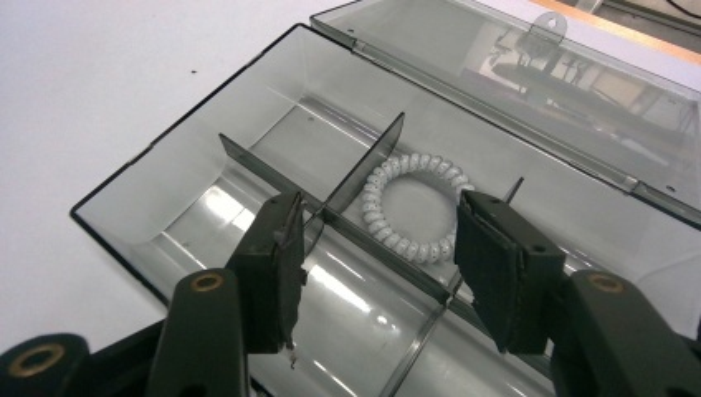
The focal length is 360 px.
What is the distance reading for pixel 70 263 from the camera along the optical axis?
16.0cm

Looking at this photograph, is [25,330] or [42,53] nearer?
[25,330]

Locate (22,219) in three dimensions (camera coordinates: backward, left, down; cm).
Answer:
(-17.0, 15.6, 1.0)

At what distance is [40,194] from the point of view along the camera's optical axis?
17.6cm

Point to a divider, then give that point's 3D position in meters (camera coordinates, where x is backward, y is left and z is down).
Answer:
[364, 166], at (-0.158, -0.006, -0.014)

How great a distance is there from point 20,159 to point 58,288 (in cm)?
8.0

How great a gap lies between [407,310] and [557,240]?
0.243 ft

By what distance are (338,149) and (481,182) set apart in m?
0.072

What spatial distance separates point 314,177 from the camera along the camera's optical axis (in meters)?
0.177

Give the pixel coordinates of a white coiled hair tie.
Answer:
(414, 205)

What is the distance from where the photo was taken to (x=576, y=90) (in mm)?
206

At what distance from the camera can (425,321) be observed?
0.477ft

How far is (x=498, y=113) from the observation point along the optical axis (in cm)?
14.0

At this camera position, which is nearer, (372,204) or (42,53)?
(372,204)

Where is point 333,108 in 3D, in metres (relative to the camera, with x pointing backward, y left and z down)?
(-0.196, 0.009, -0.049)

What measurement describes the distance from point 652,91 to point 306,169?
0.666 ft

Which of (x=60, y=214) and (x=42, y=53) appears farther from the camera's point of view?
(x=42, y=53)

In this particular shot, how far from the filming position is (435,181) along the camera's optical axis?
17.2 cm

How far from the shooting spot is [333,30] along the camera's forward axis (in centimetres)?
16.4
